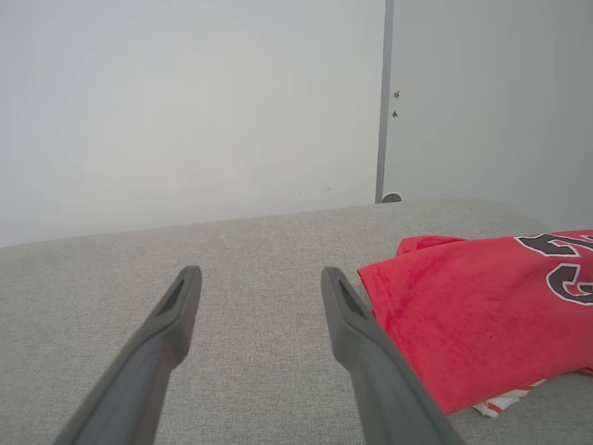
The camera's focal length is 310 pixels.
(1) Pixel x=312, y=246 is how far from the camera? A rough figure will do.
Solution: About 40 centimetres
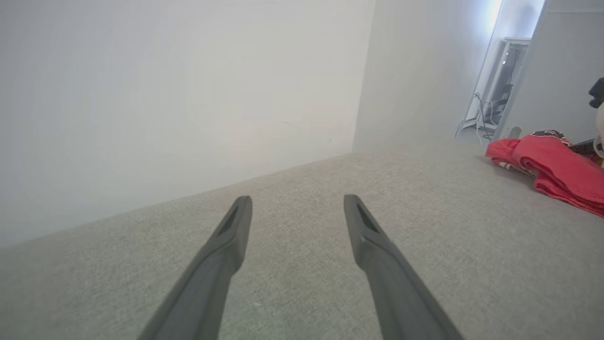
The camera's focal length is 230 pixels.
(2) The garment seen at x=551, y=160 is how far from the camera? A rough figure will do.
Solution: About 30 centimetres
